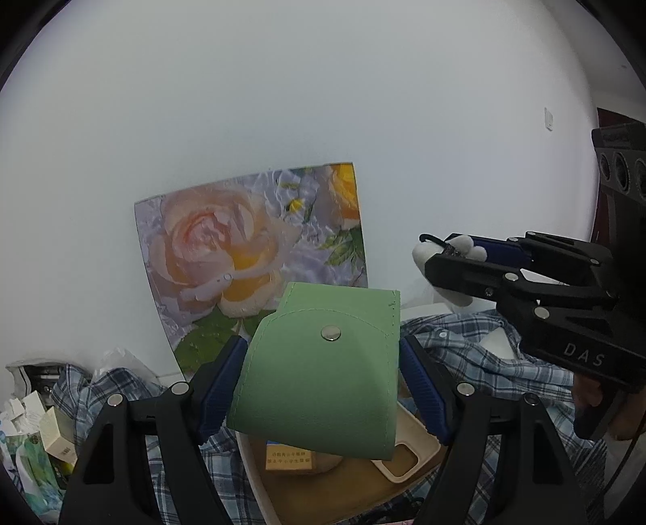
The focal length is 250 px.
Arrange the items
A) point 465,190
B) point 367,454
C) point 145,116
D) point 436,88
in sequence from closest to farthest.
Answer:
point 367,454 → point 145,116 → point 436,88 → point 465,190

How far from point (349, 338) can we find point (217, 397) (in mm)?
65

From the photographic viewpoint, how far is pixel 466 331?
0.375m

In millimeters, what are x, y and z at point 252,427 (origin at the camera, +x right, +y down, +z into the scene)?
(-28, 62, 82)

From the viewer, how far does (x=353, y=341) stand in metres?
0.113

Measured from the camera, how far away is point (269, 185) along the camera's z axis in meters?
0.287

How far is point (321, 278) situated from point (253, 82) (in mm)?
282

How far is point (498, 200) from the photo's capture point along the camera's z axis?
0.513 meters

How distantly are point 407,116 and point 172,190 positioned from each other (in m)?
0.376

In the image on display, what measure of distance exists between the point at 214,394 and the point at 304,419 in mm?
36

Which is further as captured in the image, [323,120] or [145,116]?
[323,120]

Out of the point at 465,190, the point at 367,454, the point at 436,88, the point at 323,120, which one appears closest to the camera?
the point at 367,454

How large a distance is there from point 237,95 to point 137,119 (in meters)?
0.136

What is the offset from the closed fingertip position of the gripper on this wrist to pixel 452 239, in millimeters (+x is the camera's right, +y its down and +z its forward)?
(79, -55, 5)

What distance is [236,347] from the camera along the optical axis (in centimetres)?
9.9

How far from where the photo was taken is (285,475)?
20.8 centimetres

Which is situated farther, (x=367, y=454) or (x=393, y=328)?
(x=393, y=328)

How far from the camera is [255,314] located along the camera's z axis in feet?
1.019

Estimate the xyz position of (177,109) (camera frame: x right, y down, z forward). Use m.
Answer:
(-0.182, -0.204, 0.220)

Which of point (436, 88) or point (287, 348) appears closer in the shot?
point (287, 348)

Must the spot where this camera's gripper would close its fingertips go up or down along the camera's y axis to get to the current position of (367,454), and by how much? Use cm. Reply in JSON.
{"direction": "down", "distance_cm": 3.2}

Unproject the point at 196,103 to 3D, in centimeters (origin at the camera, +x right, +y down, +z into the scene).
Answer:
(-15.9, -21.1, 22.7)

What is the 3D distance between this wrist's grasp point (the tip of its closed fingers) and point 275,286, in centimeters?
19.2

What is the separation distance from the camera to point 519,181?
1.741 feet

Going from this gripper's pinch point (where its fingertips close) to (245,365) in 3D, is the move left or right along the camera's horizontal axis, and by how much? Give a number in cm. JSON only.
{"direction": "left", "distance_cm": 3.4}

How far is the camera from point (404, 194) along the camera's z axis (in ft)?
1.306

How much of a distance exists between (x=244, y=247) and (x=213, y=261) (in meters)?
0.042
